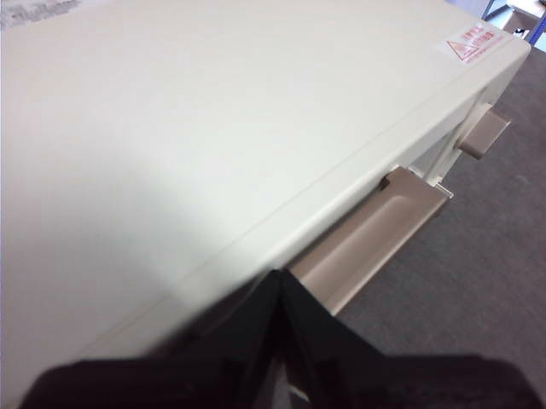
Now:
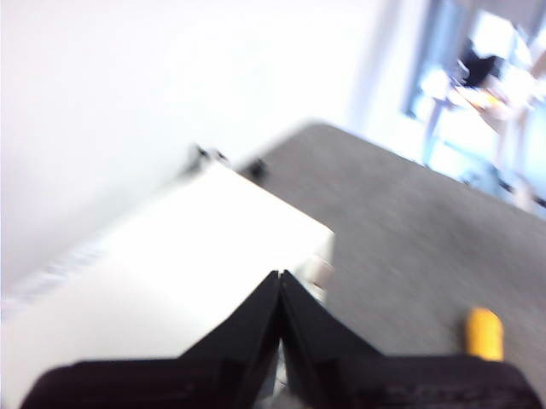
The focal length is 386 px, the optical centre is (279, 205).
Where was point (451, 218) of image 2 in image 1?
out of view
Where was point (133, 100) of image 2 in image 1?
out of view
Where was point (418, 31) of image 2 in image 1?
out of view
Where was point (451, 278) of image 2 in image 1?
out of view
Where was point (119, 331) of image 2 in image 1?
[98, 156]
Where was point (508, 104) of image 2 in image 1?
out of view
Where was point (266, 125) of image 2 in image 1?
out of view
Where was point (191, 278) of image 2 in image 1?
[266, 81]
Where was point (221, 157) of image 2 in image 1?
out of view
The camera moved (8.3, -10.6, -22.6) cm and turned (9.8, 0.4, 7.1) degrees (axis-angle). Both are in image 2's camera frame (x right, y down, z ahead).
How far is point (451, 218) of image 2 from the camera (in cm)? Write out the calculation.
In image 1: out of view, so can't triangulate
Estimated depth ≈ 79.8 cm
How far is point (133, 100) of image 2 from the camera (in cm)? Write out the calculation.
In image 1: out of view, so can't triangulate
Estimated depth ≈ 61.4 cm
